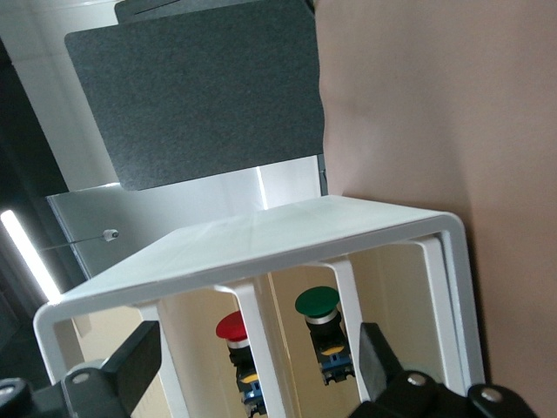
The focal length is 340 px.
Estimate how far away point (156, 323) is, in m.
0.14
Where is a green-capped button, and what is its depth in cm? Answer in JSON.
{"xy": [315, 301], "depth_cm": 28.5}
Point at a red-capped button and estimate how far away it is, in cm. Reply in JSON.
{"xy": [233, 327], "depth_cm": 26.7}
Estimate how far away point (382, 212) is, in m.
0.28
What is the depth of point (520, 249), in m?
0.18
